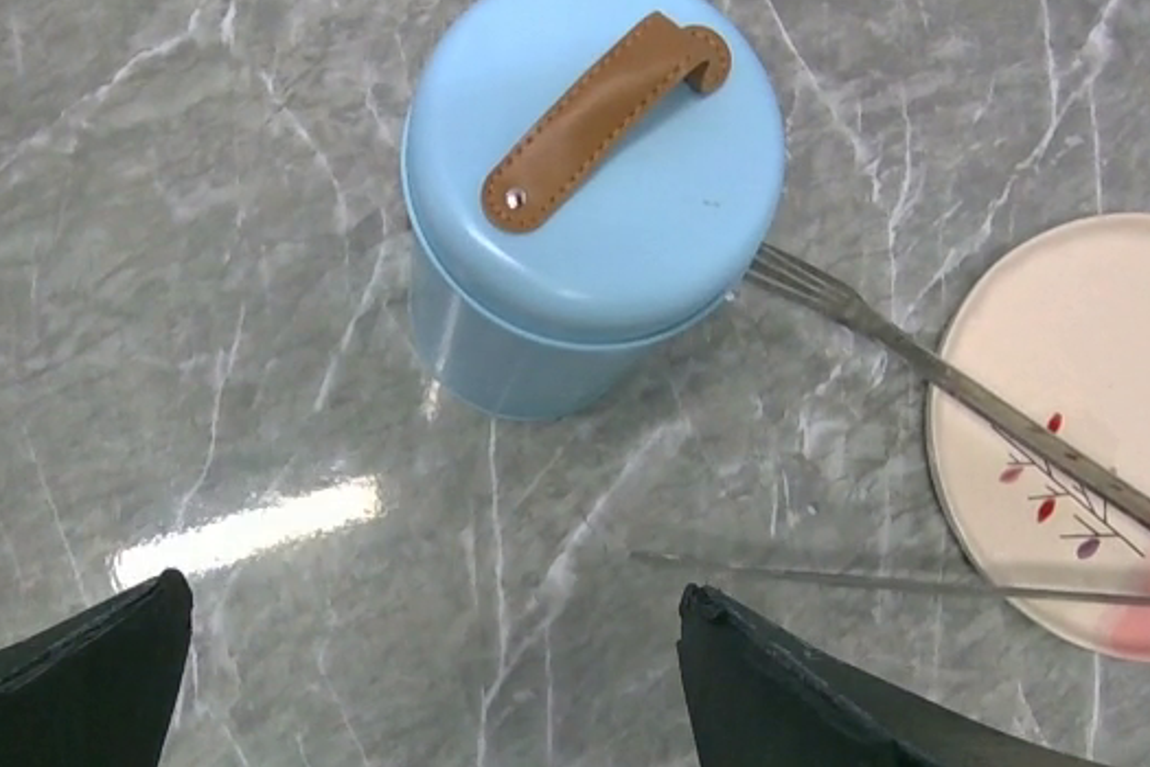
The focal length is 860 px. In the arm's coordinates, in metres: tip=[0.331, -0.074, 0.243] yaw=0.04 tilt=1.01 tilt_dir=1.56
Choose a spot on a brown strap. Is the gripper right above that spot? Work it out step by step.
Brown strap: pixel (660, 53)
Where the gripper would land: (413, 602)
Gap right in the picture ≈ 0.059 m
Gap up in the picture ≈ 0.141 m
Picture right, in the arm's axes = (cos(yaw), sin(yaw)) = (cos(0.04), sin(0.04)) = (0.999, 0.040)
Picture up, in the arm's axes = (-sin(yaw), cos(yaw)) = (-0.040, 0.999)
Move = gap right × picture right + gap up × picture up = 0.059 × (0.999, 0.040) + 0.141 × (-0.040, 0.999) = (0.053, 0.143) m
Goal = tip + move = (0.331, -0.074) + (0.053, 0.143) = (0.384, 0.069) m
Length of the move = √(0.053² + 0.143²) = 0.153 m
Lined up (within 0.02 m)? 0.153 ≥ 0.02, so no
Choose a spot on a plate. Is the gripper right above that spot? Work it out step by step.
Plate: pixel (1065, 325)
Where the gripper would land: (413, 602)
Gap right in the picture ≈ 0.305 m
Gap up in the picture ≈ 0.133 m
Picture right, in the arm's axes = (cos(yaw), sin(yaw)) = (cos(0.04), sin(0.04)) = (0.999, 0.040)
Picture up, in the arm's axes = (-sin(yaw), cos(yaw)) = (-0.040, 0.999)
Move = gap right × picture right + gap up × picture up = 0.305 × (0.999, 0.040) + 0.133 × (-0.040, 0.999) = (0.299, 0.145) m
Goal = tip + move = (0.331, -0.074) + (0.299, 0.145) = (0.630, 0.071) m
Length of the move = √(0.299² + 0.145²) = 0.332 m
Lined up (within 0.02 m)? 0.332 ≥ 0.02, so no
